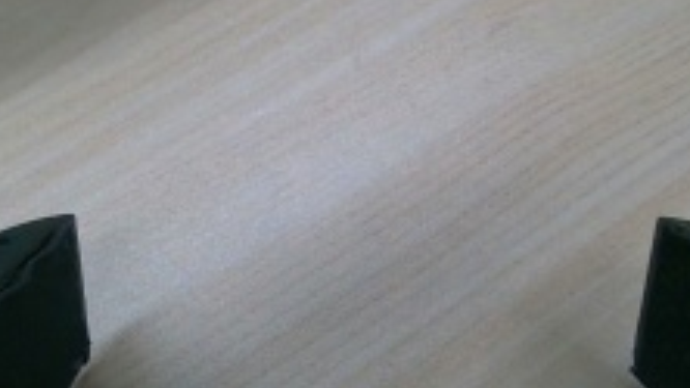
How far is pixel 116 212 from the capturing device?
0.372 feet

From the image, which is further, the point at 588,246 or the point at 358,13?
the point at 358,13

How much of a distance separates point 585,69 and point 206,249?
0.08 meters

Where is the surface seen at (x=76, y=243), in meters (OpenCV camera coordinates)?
(-0.035, 0.006, 0.085)

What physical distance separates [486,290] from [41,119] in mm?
86

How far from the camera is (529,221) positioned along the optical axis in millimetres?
118

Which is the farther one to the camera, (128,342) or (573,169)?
(573,169)

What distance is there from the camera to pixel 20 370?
7.0 cm

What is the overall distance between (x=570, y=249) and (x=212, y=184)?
62 millimetres

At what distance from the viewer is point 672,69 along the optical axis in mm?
137

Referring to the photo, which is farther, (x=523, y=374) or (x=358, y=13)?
(x=358, y=13)

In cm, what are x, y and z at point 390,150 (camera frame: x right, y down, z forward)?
(0.8, -0.8, 12.4)

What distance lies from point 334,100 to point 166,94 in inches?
1.26

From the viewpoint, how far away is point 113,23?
0.14m

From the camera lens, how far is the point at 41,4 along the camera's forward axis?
13.7cm

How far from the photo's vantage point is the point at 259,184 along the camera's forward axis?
0.12m

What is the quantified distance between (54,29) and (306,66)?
0.171 feet

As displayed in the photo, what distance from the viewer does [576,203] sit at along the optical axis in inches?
4.74

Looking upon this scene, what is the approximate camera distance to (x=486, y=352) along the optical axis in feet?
0.35

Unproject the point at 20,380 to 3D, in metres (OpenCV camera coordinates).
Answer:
(-0.035, 0.020, 0.070)

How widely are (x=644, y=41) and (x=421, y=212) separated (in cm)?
6.3
